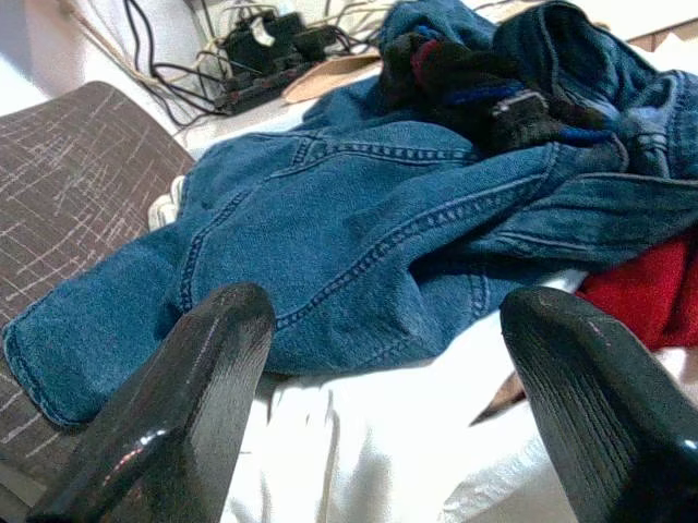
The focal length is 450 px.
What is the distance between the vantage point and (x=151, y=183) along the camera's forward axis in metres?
0.425

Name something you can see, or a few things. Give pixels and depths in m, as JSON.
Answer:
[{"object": "dark small garment", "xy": [480, 82], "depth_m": 0.250}]

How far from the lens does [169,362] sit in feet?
0.224

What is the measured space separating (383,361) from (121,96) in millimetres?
432

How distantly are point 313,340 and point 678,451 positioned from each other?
154mm

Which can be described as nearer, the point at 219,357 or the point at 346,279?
the point at 219,357

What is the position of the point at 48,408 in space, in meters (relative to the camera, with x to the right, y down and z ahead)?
(-0.155, 0.074, 0.226)

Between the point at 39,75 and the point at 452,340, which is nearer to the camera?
the point at 452,340

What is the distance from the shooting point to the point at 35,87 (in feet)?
1.367

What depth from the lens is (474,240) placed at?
196mm

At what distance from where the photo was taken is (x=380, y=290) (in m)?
0.187

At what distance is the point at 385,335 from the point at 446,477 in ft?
0.244

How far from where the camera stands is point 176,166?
47.2 cm

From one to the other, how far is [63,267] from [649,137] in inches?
13.37

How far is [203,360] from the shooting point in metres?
0.069

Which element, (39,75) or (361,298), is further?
(39,75)

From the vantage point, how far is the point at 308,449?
19.4cm

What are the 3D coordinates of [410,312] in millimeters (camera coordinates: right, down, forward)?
(25, 21, 183)
